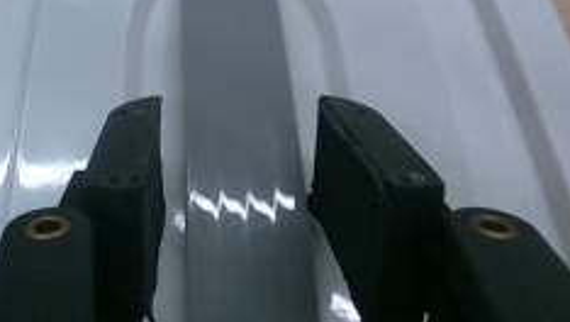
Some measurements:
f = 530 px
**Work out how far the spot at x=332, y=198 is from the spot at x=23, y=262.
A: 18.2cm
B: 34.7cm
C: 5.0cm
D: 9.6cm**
C

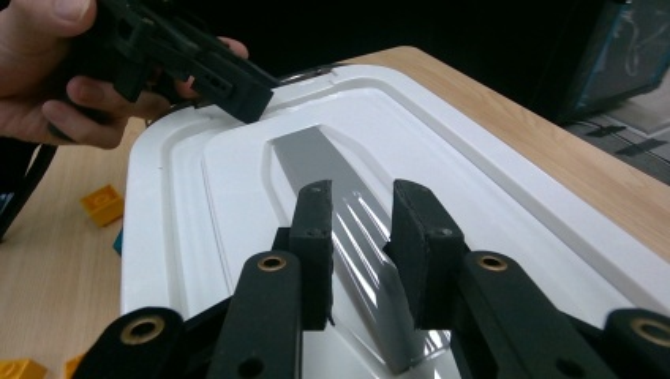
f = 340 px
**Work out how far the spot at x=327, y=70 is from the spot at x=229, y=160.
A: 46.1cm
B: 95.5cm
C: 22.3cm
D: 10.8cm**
D

